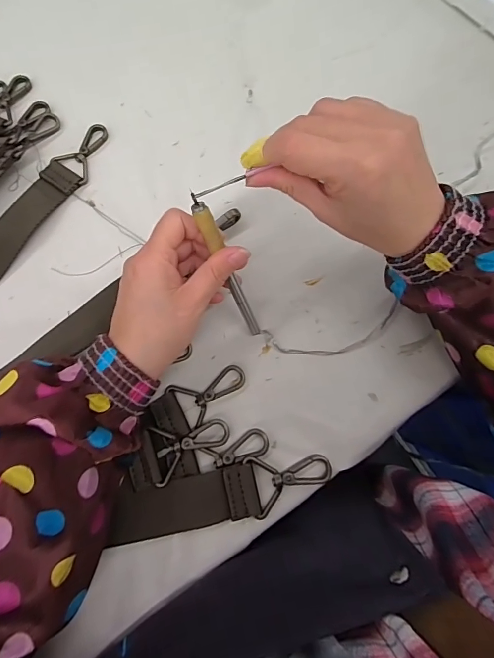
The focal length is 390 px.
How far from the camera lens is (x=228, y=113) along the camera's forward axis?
35.8 cm

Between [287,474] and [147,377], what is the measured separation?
129 mm

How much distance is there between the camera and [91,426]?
0.230 m

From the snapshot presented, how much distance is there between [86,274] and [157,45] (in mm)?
265

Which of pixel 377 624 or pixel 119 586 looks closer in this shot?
pixel 377 624

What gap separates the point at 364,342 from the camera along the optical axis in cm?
33.3

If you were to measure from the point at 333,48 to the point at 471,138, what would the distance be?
16.7cm

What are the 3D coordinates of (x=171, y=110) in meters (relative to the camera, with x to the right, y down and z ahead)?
(-0.077, -0.224, 0.356)

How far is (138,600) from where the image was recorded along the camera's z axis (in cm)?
29.8

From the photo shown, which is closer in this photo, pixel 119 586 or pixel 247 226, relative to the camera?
pixel 119 586

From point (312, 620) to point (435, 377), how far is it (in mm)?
186

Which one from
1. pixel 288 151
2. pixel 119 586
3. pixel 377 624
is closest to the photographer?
pixel 288 151

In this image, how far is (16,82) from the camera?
34.0 centimetres

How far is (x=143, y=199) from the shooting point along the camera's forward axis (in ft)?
1.120

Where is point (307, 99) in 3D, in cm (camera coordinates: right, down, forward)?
(6.0, -23.0, 36.1)

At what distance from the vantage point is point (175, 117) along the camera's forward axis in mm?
356

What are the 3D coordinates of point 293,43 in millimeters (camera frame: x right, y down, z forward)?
(49, -304, 372)

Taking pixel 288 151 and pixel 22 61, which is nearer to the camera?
pixel 288 151

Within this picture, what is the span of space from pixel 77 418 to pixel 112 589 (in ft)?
0.491

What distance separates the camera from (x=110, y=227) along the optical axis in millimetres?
334

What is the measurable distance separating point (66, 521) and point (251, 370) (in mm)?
161

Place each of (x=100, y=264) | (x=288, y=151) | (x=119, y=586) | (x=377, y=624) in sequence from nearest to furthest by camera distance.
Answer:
(x=288, y=151) → (x=377, y=624) → (x=119, y=586) → (x=100, y=264)

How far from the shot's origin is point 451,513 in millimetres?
292
